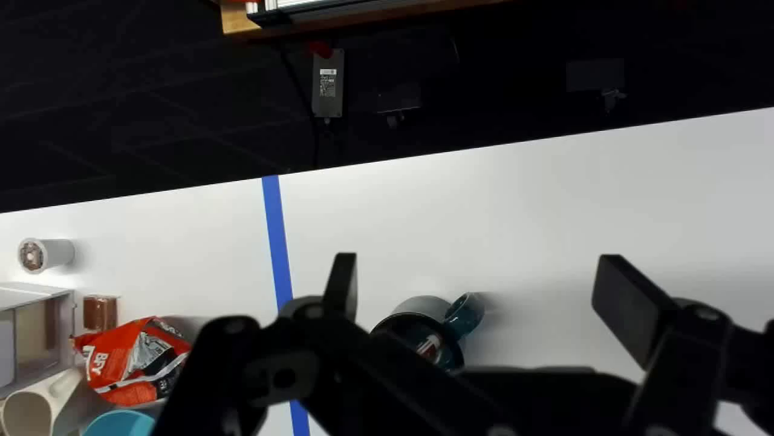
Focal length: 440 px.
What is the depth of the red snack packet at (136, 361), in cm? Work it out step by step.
Actual size ~ 10.4 cm
Opposite edges: (126, 324), (147, 402)
Size in pixels = sqrt((147 - 126)**2 + (402 - 324)**2) = 81 px
Distance = focal length * actual size / size in pixels = 440 * 10.4 / 81 = 56.5 cm
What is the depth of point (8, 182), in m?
1.73
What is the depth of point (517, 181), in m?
0.50
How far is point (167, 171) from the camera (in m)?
1.57
